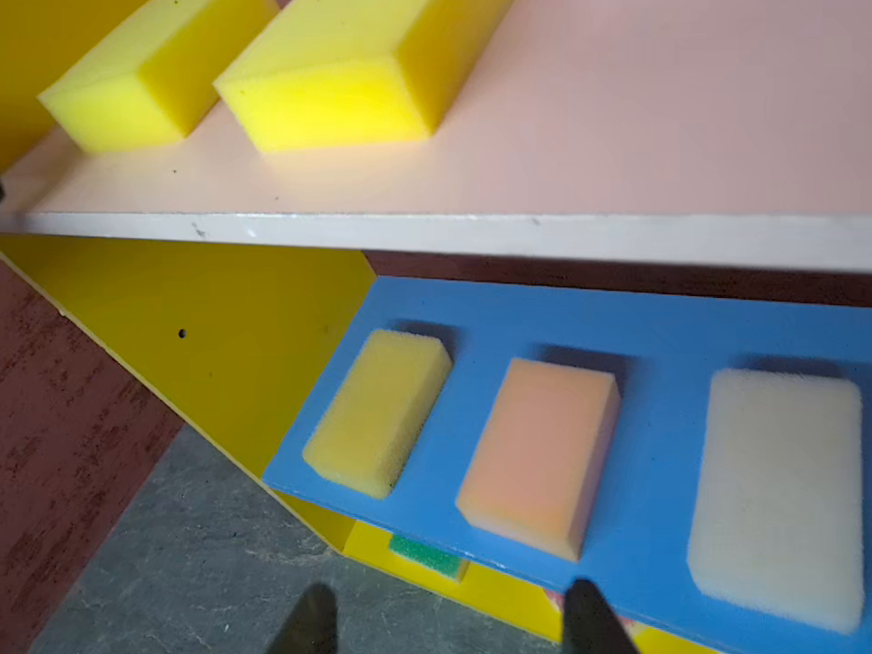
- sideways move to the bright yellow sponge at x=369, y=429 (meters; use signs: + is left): 0.04
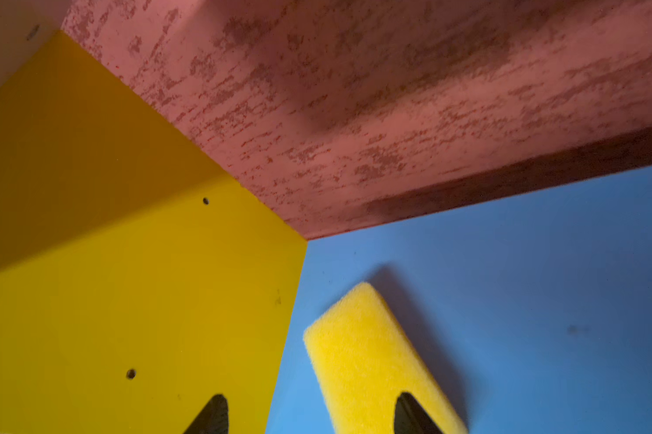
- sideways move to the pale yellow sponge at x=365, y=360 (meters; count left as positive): -0.04
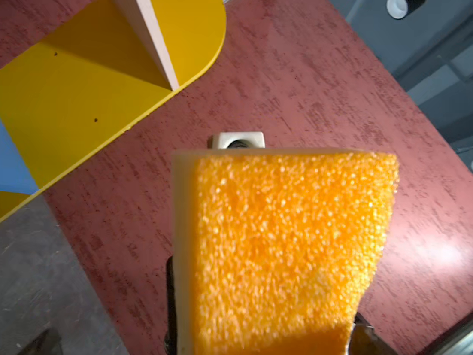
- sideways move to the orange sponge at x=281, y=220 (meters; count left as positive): -0.02
